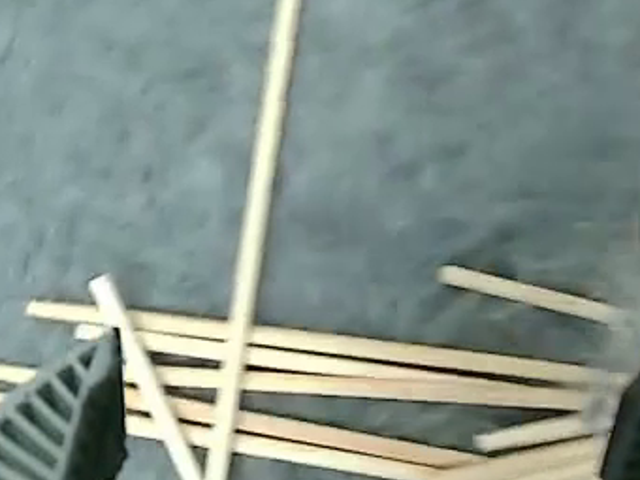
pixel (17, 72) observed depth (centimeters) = 22.4
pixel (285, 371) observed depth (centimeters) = 24.3
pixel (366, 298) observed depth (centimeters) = 24.9
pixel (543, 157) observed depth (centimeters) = 25.7
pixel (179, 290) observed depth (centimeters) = 23.6
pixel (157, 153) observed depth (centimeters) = 23.3
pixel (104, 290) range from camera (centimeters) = 22.7
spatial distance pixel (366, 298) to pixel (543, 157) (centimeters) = 6.5
